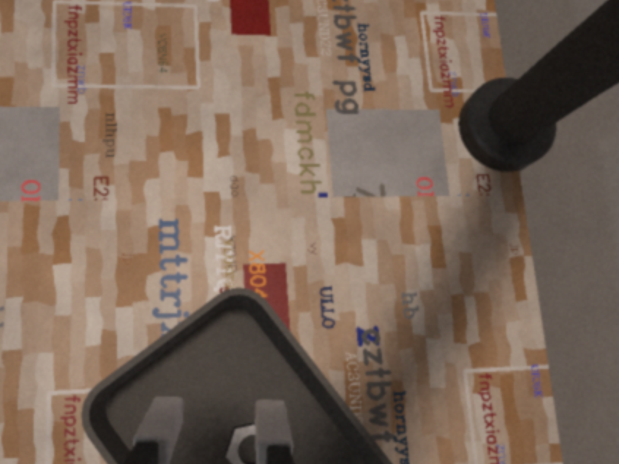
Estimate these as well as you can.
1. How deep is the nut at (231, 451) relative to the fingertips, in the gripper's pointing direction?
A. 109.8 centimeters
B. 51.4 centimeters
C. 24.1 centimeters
C.
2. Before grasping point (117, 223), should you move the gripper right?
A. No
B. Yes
A.
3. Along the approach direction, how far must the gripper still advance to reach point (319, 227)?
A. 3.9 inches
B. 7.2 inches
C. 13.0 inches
C.
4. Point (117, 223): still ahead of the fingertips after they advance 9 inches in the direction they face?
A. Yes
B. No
A.
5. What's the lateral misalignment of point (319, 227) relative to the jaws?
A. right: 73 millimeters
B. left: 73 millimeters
A.
